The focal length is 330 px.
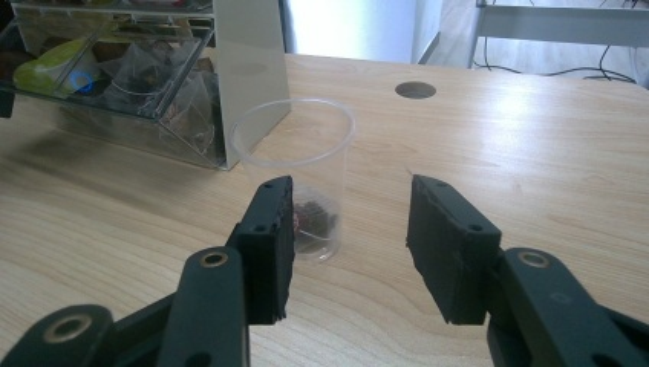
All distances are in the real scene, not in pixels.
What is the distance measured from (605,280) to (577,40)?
1.738 meters

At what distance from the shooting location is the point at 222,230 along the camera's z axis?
0.833ft

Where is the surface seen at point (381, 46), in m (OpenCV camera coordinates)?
(0.308, -0.727, 1.766)

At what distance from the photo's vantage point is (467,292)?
2.96 inches

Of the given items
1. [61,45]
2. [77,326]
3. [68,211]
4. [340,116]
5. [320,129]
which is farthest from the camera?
[61,45]

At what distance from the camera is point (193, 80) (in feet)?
0.841

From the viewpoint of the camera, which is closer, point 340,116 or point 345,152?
point 345,152

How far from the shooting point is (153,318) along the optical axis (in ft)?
0.205

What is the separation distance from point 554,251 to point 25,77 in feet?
1.550

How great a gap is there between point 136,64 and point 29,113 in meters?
0.257

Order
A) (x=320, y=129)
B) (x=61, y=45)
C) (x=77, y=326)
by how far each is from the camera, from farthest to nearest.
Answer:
1. (x=61, y=45)
2. (x=320, y=129)
3. (x=77, y=326)

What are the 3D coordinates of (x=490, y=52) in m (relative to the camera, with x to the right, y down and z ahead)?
(1.044, -0.818, 2.072)

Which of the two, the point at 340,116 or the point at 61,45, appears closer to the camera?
the point at 340,116

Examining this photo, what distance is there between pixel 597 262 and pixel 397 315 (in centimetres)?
13.6

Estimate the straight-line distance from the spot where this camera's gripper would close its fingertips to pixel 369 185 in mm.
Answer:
172

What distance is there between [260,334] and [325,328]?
37mm

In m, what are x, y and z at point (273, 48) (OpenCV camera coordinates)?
(-0.050, -0.135, 0.331)

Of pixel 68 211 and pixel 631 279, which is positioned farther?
pixel 68 211

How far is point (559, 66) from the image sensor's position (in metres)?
1.888

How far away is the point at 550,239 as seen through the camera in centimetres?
22.8

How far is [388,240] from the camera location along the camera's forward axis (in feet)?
0.775

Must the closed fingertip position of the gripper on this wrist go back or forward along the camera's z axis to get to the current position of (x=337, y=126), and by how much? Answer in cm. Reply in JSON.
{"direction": "forward", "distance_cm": 9.8}

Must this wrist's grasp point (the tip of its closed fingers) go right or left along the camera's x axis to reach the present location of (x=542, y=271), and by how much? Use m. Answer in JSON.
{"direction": "right", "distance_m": 0.033}

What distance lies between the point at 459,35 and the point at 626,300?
2.588 m

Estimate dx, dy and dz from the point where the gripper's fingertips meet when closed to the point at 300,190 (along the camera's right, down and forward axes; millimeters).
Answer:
(-21, -3, 58)

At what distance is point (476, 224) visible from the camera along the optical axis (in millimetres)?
74

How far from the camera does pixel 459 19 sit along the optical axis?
2.667 metres
